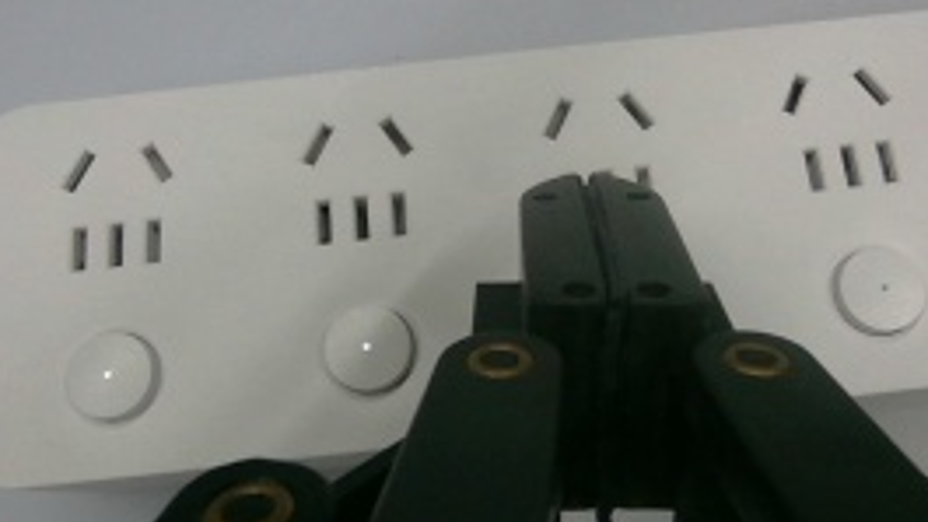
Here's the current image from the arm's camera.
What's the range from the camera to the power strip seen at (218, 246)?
roughly 12.8 cm
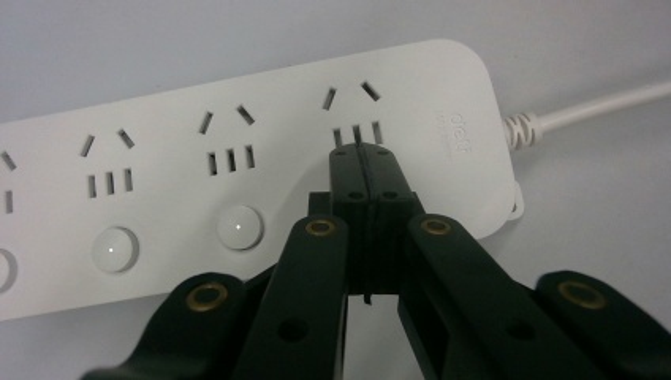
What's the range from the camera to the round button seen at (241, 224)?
roughly 10.9 cm
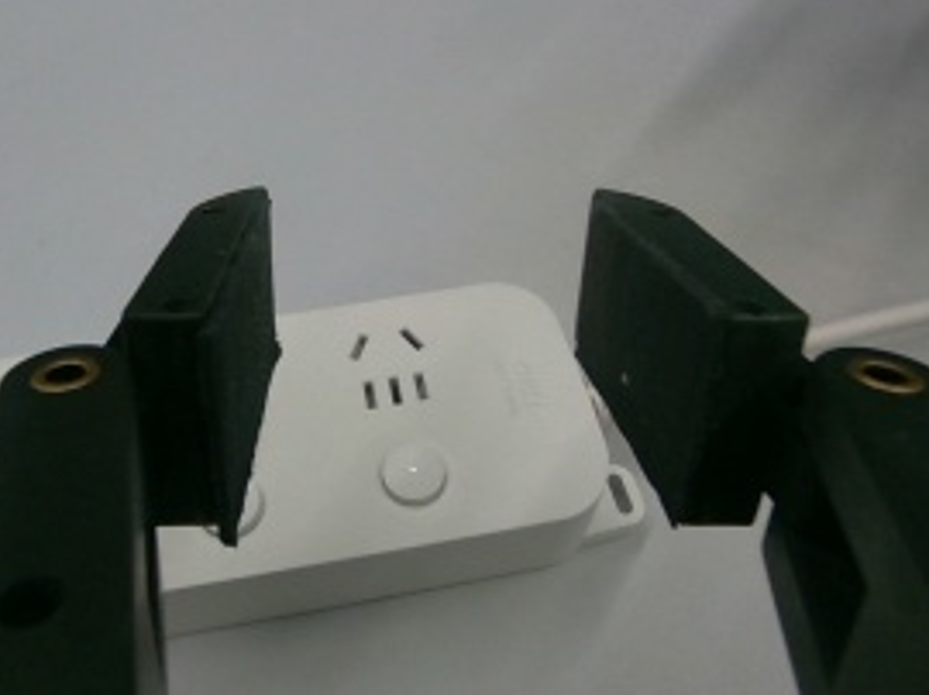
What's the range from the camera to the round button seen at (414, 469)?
roughly 17.1 cm
